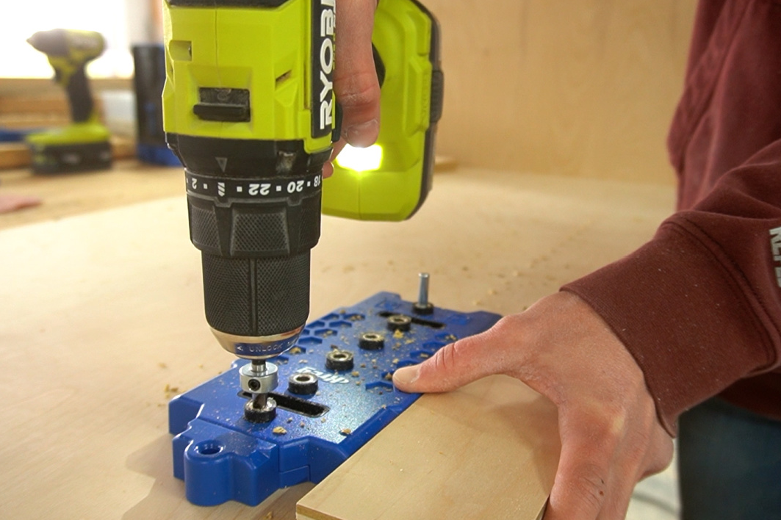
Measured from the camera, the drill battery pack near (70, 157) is 1.33 m away.
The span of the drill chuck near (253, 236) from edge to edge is 0.06 m.
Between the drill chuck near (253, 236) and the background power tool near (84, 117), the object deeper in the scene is the background power tool.
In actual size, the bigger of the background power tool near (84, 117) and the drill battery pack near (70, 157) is the background power tool.
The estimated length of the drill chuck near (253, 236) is 0.10 m.
